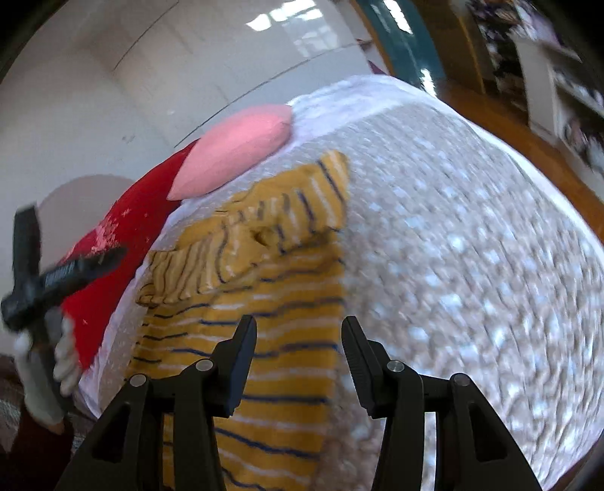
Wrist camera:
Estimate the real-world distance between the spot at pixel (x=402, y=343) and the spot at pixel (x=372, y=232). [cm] 12.5 cm
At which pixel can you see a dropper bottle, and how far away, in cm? This photo doesn't show any dropper bottle.
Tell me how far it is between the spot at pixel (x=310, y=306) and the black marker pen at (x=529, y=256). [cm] This photo doesn't show any black marker pen.
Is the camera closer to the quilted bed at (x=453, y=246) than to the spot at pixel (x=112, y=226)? yes
